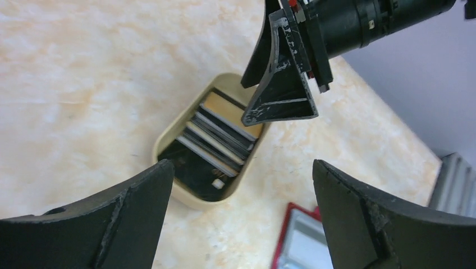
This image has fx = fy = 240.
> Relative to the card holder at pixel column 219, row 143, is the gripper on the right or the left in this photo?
right
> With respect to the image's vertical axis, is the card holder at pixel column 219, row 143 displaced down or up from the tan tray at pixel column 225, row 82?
down
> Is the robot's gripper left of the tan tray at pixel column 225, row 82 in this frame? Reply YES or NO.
NO
